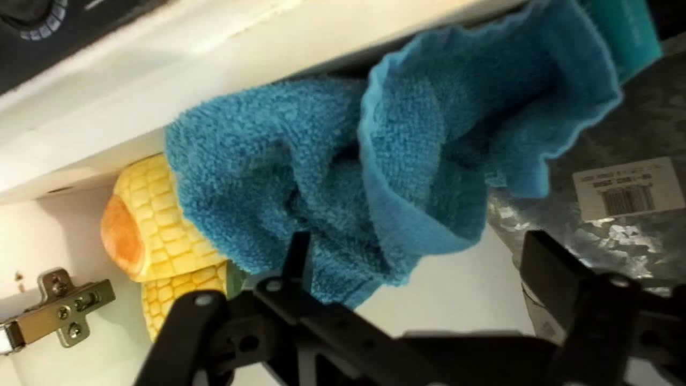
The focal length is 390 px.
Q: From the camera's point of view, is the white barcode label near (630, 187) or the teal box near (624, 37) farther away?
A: The white barcode label lies farther out.
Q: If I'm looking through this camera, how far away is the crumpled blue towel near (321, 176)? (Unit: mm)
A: The camera is 142 mm from the crumpled blue towel near (321, 176).
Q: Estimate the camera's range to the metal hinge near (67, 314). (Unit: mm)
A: Roughly 242 mm.
